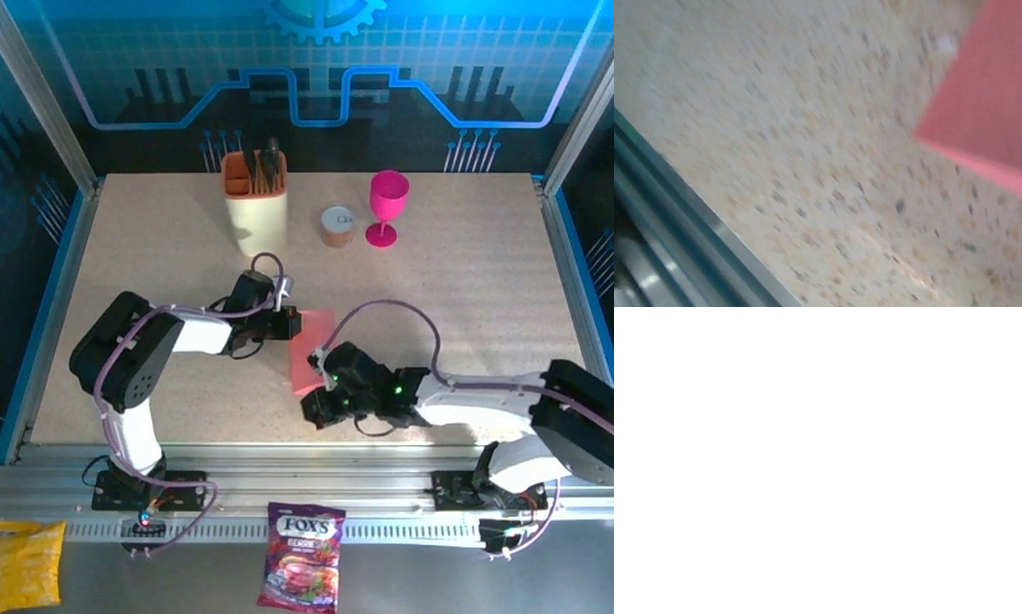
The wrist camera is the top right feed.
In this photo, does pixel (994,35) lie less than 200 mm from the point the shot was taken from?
Yep.

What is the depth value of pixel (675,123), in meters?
Roughly 0.237 m.

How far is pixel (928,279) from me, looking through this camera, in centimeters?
Roughly 13.1 cm.

